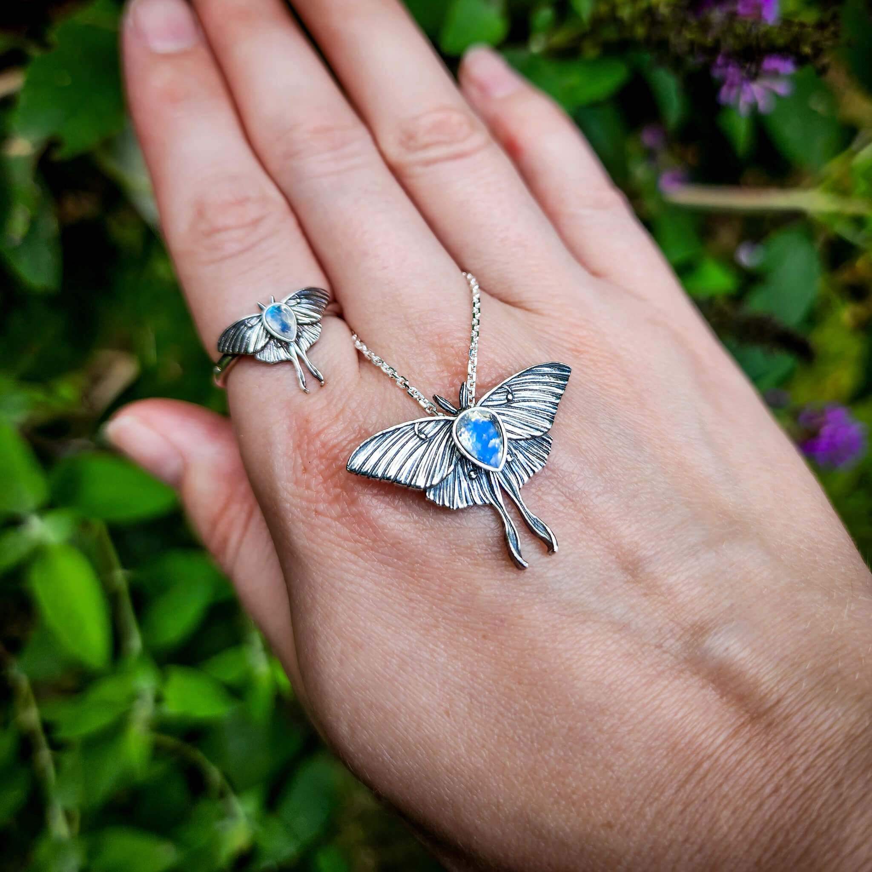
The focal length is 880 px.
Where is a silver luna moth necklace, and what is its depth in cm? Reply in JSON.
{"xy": [473, 440], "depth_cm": 12.8}
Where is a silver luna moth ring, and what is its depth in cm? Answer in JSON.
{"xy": [276, 335], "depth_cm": 14.1}
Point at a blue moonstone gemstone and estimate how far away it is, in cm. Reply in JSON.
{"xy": [480, 436], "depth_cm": 12.8}
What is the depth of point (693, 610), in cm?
13.0
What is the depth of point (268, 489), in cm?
13.9
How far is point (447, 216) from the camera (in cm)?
16.2
